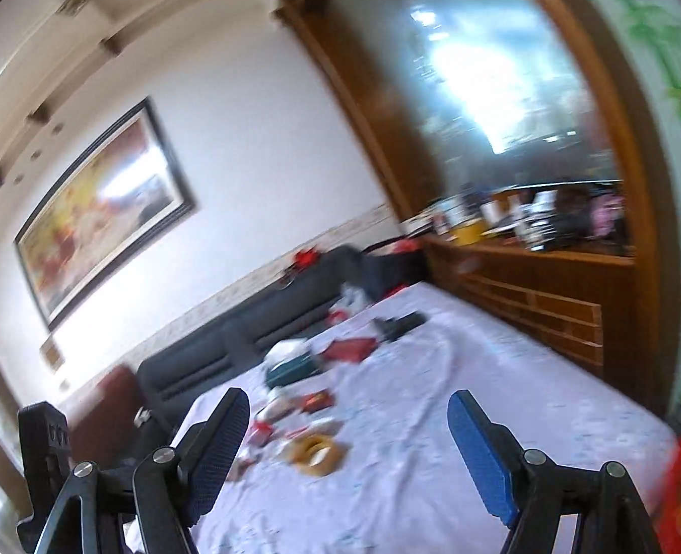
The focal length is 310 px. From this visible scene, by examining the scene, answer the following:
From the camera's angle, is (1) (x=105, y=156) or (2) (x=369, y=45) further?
(1) (x=105, y=156)

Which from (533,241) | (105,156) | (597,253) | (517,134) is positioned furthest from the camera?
(105,156)

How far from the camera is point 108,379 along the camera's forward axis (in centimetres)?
170.9

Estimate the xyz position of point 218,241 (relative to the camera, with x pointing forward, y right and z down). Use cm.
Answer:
(195.9, -81.6, -24.9)

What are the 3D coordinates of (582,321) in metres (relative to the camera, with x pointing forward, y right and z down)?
(0.522, 0.531, 0.083)

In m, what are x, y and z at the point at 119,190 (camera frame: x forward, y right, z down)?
(1.801, -1.632, -0.690)

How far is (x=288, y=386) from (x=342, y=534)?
46.1 cm

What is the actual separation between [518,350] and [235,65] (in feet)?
7.78

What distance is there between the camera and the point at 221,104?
1.81m

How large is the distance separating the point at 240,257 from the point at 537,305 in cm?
177.6

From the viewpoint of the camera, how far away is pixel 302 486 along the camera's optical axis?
1.312ft

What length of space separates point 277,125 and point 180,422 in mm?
2082

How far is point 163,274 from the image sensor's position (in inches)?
76.53

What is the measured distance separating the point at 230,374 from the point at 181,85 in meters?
2.09

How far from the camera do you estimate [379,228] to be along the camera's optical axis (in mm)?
2024

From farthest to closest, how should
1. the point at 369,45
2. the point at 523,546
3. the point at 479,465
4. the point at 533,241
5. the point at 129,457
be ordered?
the point at 129,457, the point at 369,45, the point at 533,241, the point at 479,465, the point at 523,546

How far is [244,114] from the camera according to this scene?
1.84 metres

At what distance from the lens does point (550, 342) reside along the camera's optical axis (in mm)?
657

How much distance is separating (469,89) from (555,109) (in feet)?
1.06

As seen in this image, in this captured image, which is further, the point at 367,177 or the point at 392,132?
the point at 367,177

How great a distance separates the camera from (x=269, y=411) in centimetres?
61.9

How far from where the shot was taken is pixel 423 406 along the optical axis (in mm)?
460

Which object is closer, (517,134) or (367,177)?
(517,134)
